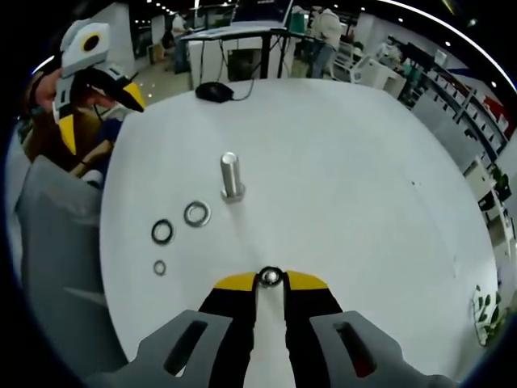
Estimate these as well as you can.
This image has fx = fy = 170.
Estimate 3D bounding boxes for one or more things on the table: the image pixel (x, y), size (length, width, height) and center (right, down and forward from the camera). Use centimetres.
1. silver metal bolt: [233, 191], [2.9, 2.1, 6.8], [-3.2, -1.5, 19.9] cm

